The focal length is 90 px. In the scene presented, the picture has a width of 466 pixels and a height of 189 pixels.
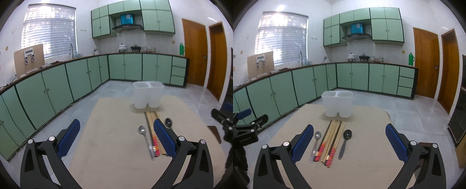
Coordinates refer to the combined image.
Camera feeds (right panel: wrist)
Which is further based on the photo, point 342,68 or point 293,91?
point 342,68

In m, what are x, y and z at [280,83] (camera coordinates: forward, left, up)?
(1.111, 1.122, 0.255)

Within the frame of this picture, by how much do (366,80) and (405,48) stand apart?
152.5 centimetres

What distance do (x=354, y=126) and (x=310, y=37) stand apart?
8.701 ft

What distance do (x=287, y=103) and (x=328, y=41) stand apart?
2176mm

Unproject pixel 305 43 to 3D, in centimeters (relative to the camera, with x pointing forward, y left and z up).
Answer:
(184.2, 118.7, 148.1)

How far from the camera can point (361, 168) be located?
210mm

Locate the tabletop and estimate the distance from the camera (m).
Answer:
[364, 167], 0.212 m

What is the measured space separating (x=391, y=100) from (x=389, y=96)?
202 mm

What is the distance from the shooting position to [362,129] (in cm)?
37.7

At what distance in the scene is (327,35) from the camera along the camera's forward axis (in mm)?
2223

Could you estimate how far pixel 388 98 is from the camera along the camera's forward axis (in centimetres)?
196.2

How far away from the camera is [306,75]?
1.560 meters

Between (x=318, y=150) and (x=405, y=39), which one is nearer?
(x=318, y=150)

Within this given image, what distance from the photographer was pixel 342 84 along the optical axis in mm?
2586

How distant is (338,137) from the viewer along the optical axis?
1.104 feet

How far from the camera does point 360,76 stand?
222.7 cm

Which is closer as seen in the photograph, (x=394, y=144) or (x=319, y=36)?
(x=394, y=144)
